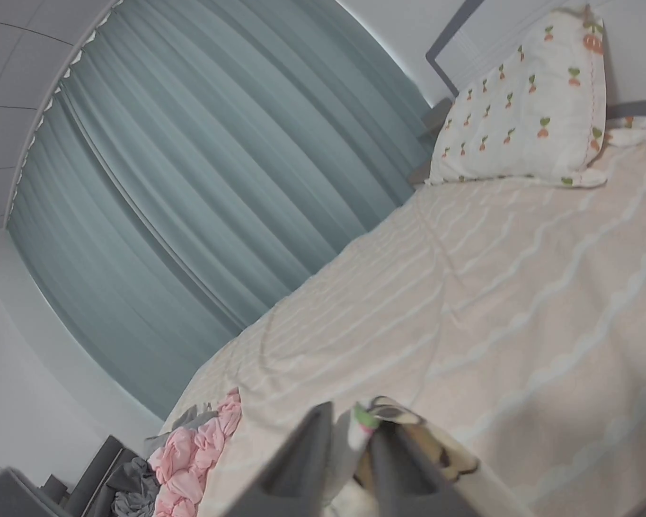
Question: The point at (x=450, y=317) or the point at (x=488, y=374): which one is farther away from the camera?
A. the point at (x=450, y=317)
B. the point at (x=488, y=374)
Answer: A

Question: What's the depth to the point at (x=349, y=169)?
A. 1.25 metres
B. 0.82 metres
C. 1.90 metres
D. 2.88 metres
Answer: A

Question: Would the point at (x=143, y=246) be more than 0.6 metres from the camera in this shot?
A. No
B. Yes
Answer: B

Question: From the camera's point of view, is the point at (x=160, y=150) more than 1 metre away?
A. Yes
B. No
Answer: A

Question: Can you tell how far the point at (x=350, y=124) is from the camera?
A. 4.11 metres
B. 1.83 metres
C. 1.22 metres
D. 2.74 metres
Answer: C

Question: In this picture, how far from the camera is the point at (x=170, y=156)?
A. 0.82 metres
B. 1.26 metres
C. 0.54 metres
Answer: B

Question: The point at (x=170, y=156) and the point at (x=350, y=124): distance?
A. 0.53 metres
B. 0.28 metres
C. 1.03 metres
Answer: C

